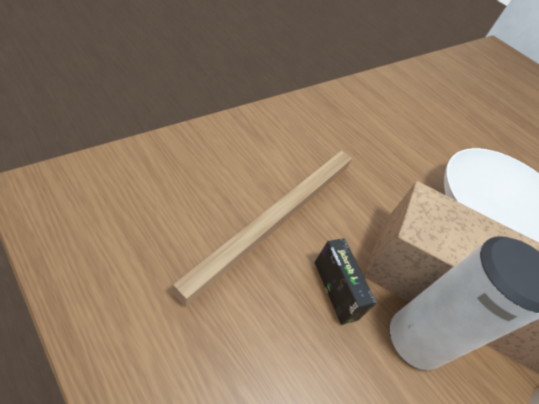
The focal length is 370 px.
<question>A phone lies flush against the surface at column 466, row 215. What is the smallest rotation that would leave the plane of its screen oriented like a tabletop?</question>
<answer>Approx. 0 deg</answer>
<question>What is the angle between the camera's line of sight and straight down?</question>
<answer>Approx. 40 deg</answer>
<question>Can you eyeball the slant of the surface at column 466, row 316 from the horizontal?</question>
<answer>Approx. 90 deg</answer>
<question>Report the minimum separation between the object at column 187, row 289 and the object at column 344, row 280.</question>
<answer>Approx. 5.0 cm</answer>
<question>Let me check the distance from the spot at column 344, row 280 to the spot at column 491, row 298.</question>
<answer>Approx. 11.2 cm</answer>
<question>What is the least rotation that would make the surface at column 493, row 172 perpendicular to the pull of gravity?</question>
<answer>Approx. 50 deg</answer>
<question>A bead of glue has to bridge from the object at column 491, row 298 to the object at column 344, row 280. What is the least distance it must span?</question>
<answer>Approx. 2.7 cm</answer>
